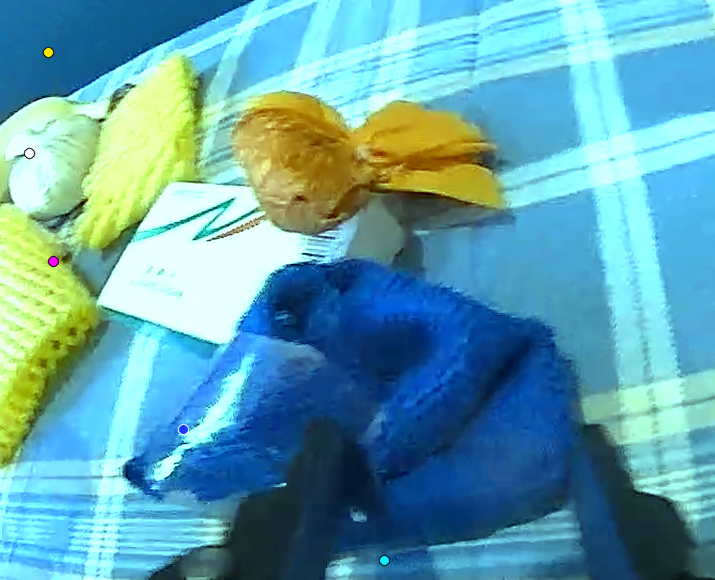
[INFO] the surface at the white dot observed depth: 27.9 centimeters
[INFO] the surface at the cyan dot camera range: 13.3 centimeters
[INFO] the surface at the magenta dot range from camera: 23.4 centimeters
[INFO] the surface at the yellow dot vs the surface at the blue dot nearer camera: the surface at the blue dot
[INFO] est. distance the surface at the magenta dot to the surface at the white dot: 8.0 centimeters
